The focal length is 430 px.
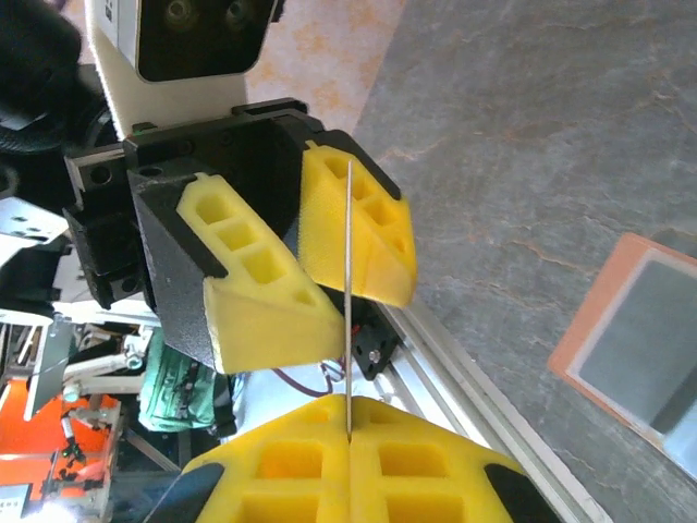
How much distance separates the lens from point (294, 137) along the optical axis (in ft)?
0.506

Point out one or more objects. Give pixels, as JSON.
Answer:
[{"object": "thin dark glossy plastic card", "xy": [349, 251]}]

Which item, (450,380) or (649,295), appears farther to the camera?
(450,380)

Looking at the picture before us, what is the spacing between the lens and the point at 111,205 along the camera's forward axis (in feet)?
0.470

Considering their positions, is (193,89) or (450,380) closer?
(193,89)

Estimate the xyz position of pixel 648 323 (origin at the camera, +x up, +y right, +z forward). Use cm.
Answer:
(-3.8, 17.2, 24.5)

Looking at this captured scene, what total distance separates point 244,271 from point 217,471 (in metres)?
0.056

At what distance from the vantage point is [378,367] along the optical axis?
0.488m

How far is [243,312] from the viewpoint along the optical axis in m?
0.108

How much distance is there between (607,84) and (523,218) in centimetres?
11.6

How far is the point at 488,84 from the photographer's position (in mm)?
432

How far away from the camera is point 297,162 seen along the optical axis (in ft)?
0.512

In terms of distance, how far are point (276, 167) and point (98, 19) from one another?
0.071m

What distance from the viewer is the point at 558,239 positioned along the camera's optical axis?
0.328 m

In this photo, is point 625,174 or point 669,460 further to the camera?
point 625,174

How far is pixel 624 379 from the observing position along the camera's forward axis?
25.2 cm

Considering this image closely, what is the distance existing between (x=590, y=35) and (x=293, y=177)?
12.41 inches

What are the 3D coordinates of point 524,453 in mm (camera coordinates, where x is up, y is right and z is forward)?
(-145, 127, 313)
